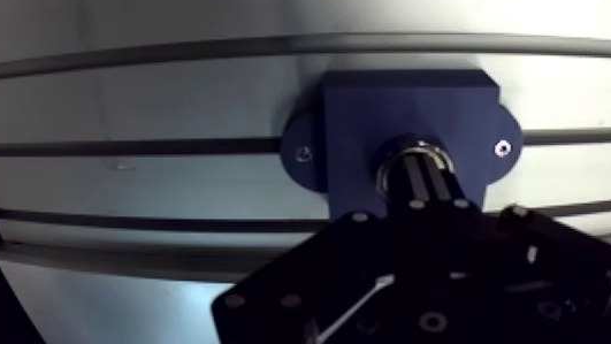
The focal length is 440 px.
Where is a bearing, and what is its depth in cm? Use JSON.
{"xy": [411, 145], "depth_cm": 18.5}
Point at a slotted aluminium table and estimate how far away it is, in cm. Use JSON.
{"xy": [314, 2], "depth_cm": 18.6}
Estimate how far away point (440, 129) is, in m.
0.188
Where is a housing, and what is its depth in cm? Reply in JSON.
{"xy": [407, 107], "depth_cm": 18.4}
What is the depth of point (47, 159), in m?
0.218
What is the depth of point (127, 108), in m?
0.206
